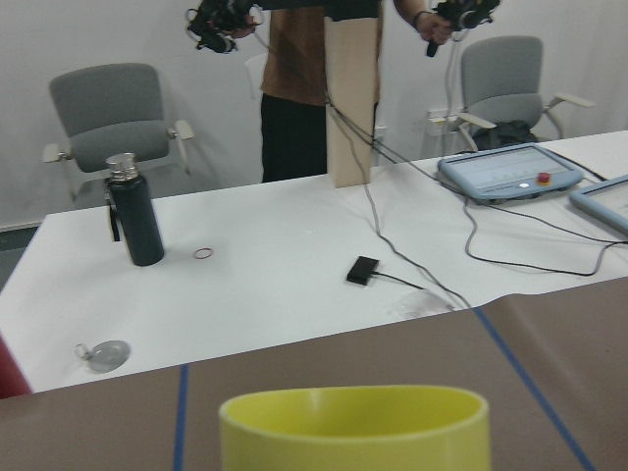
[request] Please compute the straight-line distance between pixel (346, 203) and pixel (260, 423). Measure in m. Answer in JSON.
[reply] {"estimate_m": 0.96}
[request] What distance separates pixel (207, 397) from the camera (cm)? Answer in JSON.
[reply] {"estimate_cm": 54}
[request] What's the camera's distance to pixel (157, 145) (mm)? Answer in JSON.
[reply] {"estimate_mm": 2135}
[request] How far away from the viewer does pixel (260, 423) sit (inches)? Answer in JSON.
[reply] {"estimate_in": 6}
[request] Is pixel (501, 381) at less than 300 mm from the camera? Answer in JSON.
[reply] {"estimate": false}
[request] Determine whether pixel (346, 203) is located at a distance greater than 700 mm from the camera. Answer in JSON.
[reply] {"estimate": true}
